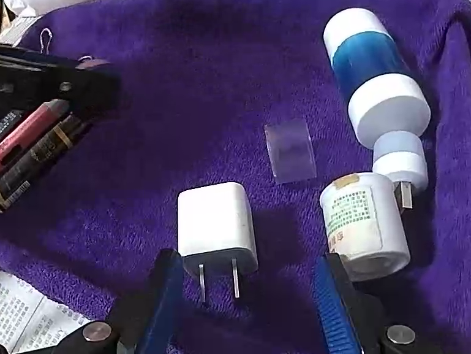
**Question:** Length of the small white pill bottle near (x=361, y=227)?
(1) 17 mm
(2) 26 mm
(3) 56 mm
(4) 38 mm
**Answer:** 4

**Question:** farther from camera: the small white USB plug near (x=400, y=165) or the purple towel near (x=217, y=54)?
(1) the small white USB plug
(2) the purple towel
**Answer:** 2

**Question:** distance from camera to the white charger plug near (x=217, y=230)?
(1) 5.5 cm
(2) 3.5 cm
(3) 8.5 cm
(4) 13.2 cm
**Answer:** 4

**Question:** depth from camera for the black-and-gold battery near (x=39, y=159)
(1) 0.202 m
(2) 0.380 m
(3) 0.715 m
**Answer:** 1

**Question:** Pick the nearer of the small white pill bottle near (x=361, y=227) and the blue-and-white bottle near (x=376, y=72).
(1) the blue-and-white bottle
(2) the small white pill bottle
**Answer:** 2

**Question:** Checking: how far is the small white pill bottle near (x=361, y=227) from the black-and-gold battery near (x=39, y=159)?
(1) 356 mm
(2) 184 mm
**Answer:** 2

